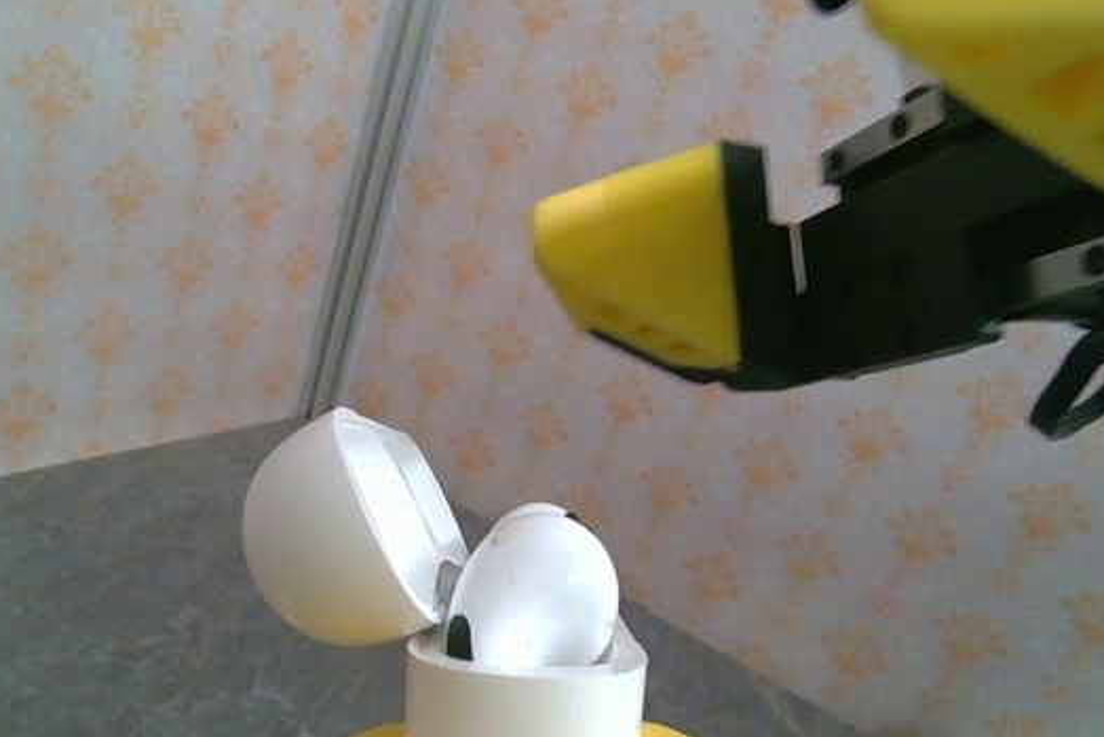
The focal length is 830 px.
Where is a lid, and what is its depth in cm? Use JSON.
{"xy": [351, 535], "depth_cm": 6.5}
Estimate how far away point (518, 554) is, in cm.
7.2
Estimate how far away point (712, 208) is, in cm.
20.6
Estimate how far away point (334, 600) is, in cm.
6.7
